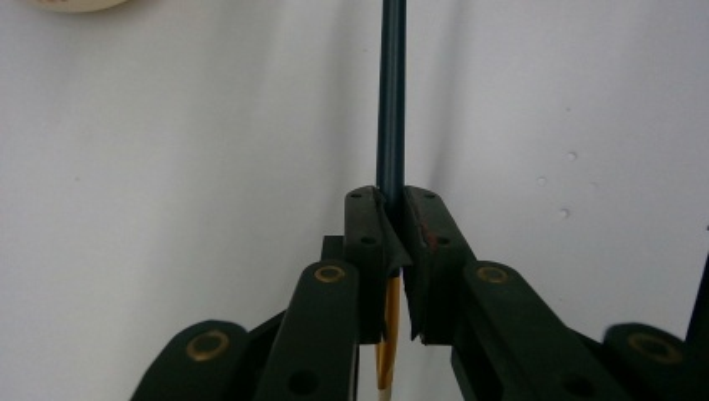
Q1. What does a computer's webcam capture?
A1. Video and still images

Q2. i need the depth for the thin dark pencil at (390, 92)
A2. 9.6cm

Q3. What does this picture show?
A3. A black robotic gripper is holding a thin, dark stick-like object over a plain white surface.

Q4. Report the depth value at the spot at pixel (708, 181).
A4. 14.1cm

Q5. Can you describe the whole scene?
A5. A black gripper with jointed fingers reaches in from the bottom and grips a slender dark rod that has an orange-yellow part below the jaws. The background is a plain white surface with a few small clear spots, like droplets, on the right. The curved edge of a pale object shows in the top left corner.

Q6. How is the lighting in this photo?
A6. The lighting is soft and rather dim, with faint shadows on the white surface.

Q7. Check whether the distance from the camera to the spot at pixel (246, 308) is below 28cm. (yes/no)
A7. Yes

